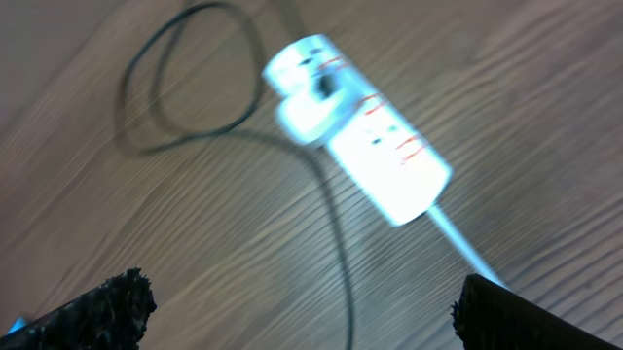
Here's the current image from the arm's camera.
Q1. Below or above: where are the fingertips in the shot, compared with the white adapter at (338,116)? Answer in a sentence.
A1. The fingertips appear below the white adapter at (338,116) in the shot.

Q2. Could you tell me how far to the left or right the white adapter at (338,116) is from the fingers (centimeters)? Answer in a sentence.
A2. Relative to the jaws, the side-to-side position of the white adapter at (338,116) is 2.4 cm to the right.

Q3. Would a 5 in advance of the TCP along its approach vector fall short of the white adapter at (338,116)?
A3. yes

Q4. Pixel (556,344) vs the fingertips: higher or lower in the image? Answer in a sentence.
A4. In the image, pixel (556,344) appears lower than the fingertips.

